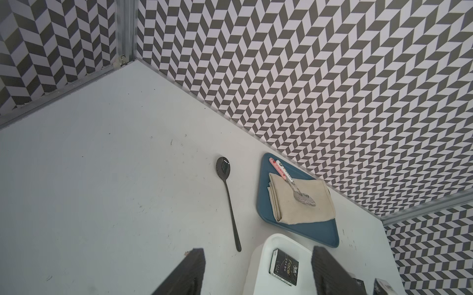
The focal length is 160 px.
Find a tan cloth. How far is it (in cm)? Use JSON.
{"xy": [291, 212], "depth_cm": 46.7}
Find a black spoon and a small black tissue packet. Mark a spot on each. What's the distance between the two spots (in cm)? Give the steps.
Black spoon: at (222, 166), depth ≈ 43.3 cm
Small black tissue packet: at (284, 265), depth ≈ 36.8 cm
Gap in the image plane ≈ 25.0 cm
Depth gap = 43.3 - 36.8 = 6.5 cm
Distance = sqrt(gap in the image plane^2 + depth gap^2) = sqrt(25.0^2 + 6.5^2) = 25.8 cm
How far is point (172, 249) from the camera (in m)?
0.296
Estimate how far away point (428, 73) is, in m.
0.404
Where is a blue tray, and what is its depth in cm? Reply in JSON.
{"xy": [321, 231], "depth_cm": 51.7}
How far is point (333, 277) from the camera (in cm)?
6.3
